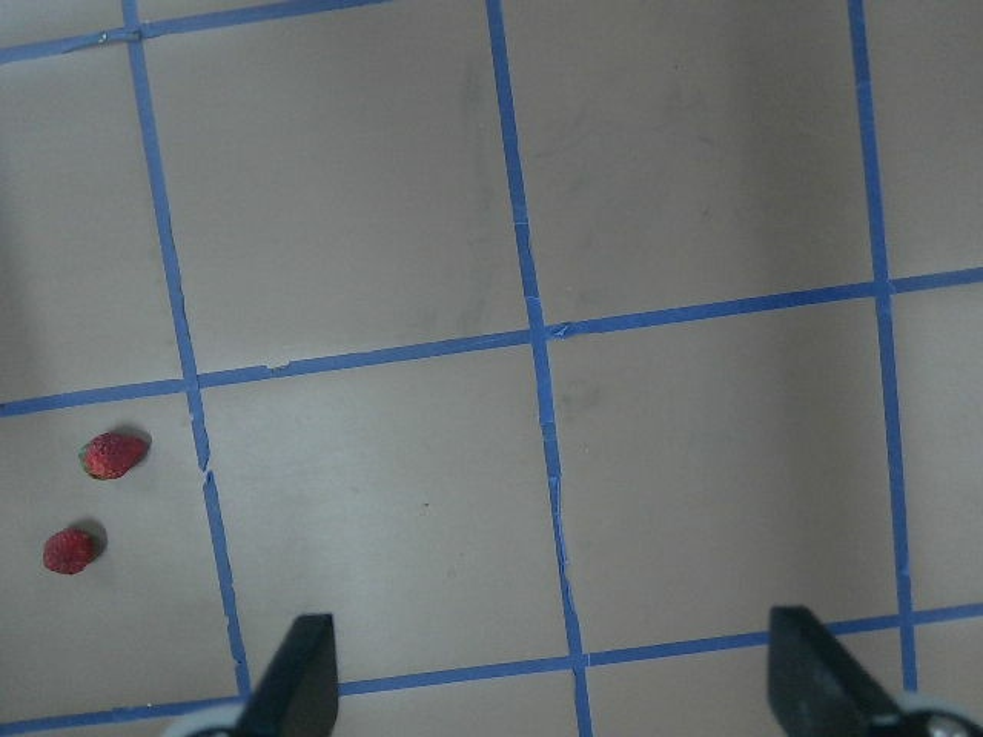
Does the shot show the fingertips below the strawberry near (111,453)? yes
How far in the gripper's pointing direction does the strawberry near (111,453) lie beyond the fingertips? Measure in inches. around 12.3 in
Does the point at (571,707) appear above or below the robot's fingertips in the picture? below
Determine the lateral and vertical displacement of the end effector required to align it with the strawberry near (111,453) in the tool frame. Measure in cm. left by 27.2 cm; down by 3.1 cm
